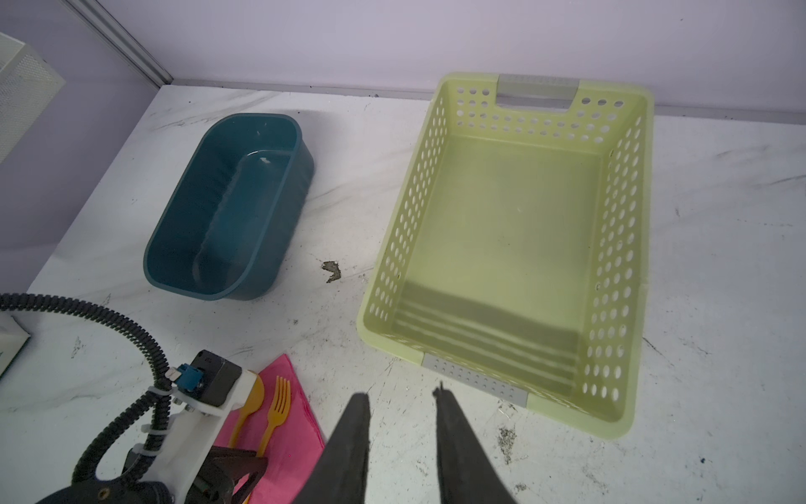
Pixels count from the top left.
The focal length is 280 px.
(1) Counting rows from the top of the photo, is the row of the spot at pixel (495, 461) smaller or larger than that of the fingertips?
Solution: Larger.
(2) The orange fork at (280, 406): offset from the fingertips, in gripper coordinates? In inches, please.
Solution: Left 5.1 in, down 8.1 in, forward 5.7 in.
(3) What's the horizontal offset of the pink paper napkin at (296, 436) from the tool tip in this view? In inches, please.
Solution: Left 4.2 in.
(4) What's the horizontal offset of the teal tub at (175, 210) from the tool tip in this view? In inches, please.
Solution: Left 11.6 in.
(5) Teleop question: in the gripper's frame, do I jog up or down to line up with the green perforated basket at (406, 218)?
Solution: Down.
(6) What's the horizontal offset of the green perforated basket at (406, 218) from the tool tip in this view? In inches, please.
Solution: Right 0.5 in.
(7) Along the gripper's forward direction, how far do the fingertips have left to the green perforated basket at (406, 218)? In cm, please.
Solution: Around 21.9 cm.
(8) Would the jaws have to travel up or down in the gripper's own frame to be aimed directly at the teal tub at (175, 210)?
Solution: Down.
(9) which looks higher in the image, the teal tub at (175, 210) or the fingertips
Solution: The teal tub at (175, 210).
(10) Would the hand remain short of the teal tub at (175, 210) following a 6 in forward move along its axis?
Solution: Yes.
